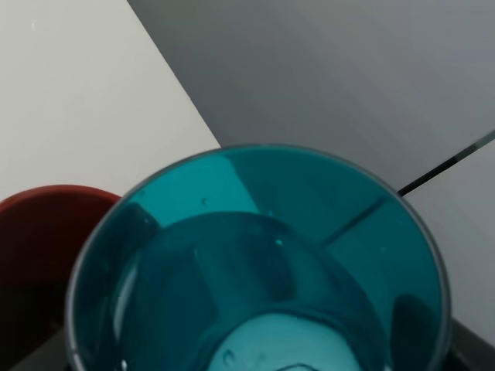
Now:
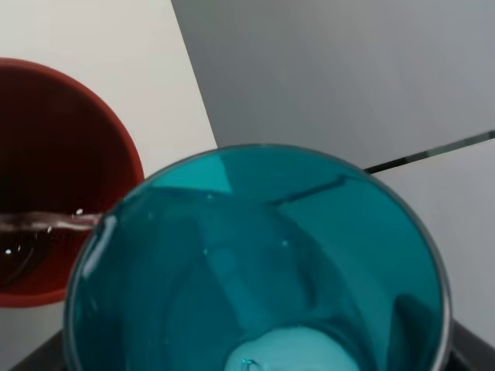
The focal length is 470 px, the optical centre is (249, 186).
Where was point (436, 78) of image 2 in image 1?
[452, 79]
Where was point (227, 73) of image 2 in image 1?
[258, 132]
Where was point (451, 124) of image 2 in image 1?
[482, 118]
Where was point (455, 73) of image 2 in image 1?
[469, 69]
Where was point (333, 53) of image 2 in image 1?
[347, 85]
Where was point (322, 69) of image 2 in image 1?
[342, 103]
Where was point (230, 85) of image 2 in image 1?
[264, 141]
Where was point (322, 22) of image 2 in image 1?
[328, 61]
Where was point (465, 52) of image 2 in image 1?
[472, 47]
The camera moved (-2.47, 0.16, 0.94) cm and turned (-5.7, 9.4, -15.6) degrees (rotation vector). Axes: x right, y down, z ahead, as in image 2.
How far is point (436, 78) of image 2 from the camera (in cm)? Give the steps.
Same point in image 1: (452, 79)
Lens distortion: small
Without the rotation = (452, 79) rotated by (5.7, -9.4, 15.6) degrees = (396, 84)
Shift in x = 396 - 436 = -40 px
Pixels from centre = 396 - 249 = 147 px
Depth = (focal length · move right - pixels from centre · move ahead) / shift = (470 · (-2.47) - 147 · 0.94) / (-40) = (-1160.9 - 138.18) / (-40) = -1299.08 / (-40) = 32.5 cm
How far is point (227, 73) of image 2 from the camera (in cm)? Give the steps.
Same point in image 1: (258, 132)
Lens distortion: small
Without the rotation = (258, 132) rotated by (5.7, -9.4, 15.6) degrees = (202, 78)
Shift in x = 202 - 227 = -25 px
Pixels from centre = 202 - 249 = -47 px
Depth = (focal length · move right - pixels from centre · move ahead) / shift = (470 · (-2.47) - (-47) · 0.94) / (-25) = (-1160.9 - (-44.18)) / (-25) = -1116.72 / (-25) = 44.7 cm
